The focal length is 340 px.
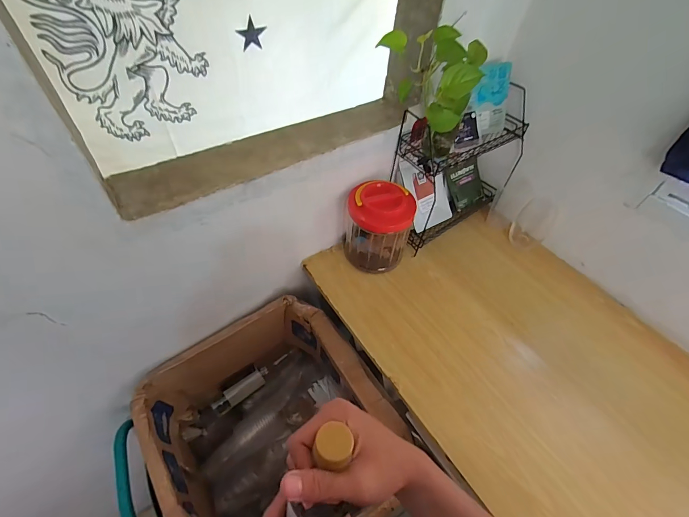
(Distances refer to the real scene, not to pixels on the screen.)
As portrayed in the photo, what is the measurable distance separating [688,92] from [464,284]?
0.499 metres

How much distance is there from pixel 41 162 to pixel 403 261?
2.176ft

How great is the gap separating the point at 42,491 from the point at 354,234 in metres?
1.267

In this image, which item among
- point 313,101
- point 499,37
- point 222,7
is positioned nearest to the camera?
point 222,7

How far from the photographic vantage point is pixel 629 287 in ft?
2.495

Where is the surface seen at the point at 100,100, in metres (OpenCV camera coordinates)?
(-0.434, -0.282, 0.602)

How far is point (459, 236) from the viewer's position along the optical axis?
0.873m

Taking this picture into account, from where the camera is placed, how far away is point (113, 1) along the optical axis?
53.3 cm

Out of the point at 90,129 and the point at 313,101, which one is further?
the point at 313,101

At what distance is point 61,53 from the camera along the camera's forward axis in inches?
20.81

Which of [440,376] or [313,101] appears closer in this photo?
[440,376]

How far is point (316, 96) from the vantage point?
833 mm

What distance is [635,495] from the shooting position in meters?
0.538

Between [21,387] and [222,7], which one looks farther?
[21,387]

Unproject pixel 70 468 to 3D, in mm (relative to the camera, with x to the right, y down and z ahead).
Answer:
(-877, 674, 1080)

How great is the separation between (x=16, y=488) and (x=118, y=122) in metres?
1.144

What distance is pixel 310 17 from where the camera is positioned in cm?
71.3

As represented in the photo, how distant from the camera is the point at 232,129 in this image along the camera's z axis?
2.605ft

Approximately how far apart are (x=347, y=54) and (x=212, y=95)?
329 millimetres

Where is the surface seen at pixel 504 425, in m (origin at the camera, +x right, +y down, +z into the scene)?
(0.284, 0.296, 0.598)

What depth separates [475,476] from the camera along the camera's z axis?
0.547 meters

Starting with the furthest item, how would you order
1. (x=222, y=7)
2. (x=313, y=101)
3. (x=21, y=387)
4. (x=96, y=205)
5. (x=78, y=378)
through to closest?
1. (x=78, y=378)
2. (x=21, y=387)
3. (x=313, y=101)
4. (x=222, y=7)
5. (x=96, y=205)

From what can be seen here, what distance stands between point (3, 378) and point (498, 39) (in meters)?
1.503
